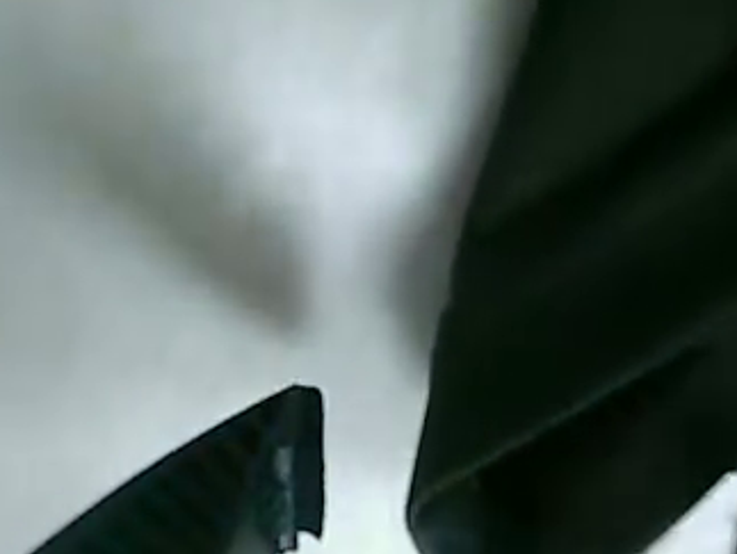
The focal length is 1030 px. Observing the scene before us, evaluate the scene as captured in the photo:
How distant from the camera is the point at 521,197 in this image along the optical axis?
4.33 inches

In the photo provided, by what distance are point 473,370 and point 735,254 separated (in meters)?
0.031

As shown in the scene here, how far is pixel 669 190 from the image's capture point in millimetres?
106

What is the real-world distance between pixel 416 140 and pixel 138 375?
48 mm

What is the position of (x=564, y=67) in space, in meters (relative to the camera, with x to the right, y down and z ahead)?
(0.019, -0.021, 0.102)

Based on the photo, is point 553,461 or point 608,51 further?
point 553,461

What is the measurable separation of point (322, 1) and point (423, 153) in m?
0.019

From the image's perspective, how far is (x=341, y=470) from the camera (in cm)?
13.7

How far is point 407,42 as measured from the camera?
102 millimetres

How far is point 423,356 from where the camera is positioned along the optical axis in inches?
4.90

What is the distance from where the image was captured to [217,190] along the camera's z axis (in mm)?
113

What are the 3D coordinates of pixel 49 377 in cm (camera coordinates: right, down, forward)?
(-4.0, 1.3, 13.0)

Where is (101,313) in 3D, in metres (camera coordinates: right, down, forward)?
(-0.032, 0.004, 0.124)

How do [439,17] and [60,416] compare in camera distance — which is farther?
[60,416]

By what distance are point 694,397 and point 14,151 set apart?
0.267 feet

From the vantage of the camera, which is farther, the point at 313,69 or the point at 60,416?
the point at 60,416

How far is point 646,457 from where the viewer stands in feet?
0.399

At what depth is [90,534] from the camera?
10.3 cm

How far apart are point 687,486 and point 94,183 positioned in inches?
3.03

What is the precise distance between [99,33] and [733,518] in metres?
0.100

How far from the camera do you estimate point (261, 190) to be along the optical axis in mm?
113
